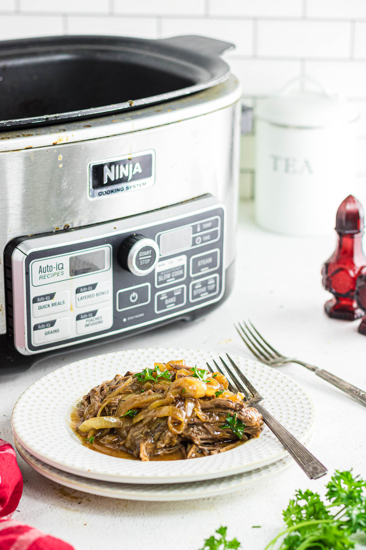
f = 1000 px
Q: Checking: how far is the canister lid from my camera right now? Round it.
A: The camera is 115 centimetres from the canister lid.
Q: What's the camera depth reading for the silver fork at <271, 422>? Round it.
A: 72 centimetres, roughly.
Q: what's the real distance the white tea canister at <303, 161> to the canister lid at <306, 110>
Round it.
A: They're about 6 centimetres apart.
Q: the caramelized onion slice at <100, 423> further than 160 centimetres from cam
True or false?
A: false
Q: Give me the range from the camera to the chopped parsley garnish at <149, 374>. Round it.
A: Roughly 75 centimetres from the viewpoint.
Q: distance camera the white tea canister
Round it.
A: Somewhere near 116 centimetres.
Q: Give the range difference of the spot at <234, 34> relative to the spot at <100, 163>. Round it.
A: by 48 centimetres
